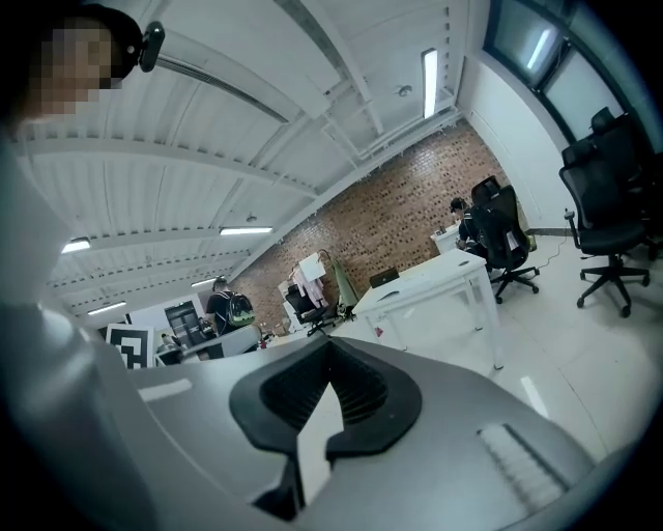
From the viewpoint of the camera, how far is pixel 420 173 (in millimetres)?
2355

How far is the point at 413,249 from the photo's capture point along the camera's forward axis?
261.4 cm

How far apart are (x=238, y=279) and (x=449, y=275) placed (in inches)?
244.67

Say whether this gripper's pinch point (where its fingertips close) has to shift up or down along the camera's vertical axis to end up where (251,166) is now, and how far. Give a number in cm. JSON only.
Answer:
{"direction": "up", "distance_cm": 135.9}

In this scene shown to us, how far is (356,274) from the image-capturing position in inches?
126.01

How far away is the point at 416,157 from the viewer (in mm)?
2318

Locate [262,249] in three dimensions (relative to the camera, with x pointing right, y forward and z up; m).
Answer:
(-2.054, 4.384, 0.272)

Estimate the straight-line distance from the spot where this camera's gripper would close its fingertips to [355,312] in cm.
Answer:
90.8

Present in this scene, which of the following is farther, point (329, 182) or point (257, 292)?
point (257, 292)

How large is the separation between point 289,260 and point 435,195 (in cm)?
353.4

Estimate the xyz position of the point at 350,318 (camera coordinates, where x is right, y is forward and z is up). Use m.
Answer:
(0.366, 2.932, -1.184)

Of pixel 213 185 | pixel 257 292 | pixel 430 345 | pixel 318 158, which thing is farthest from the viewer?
pixel 257 292

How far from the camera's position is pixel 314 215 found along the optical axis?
11.299 ft

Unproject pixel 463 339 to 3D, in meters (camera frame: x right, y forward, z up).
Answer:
(1.171, 1.051, -0.722)

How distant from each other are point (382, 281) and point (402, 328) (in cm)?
104.7

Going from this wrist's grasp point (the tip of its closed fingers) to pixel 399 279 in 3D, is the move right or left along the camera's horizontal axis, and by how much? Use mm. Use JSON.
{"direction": "right", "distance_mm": 511}

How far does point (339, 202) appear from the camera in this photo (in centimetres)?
313.3

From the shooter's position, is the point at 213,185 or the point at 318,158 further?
the point at 318,158

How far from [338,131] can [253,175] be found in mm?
1295

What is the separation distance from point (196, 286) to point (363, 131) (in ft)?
22.079

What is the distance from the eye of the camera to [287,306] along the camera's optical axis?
3.814 metres

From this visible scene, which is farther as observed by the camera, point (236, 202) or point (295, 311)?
point (295, 311)

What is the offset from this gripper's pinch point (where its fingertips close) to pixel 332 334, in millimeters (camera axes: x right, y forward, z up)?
(7, 2534, -1312)

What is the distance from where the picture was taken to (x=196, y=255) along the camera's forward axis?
3.280 metres

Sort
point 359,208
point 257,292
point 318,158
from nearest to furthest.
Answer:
point 318,158 → point 359,208 → point 257,292

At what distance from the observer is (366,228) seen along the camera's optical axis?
296.6 cm

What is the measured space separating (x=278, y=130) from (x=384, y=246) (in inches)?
98.79
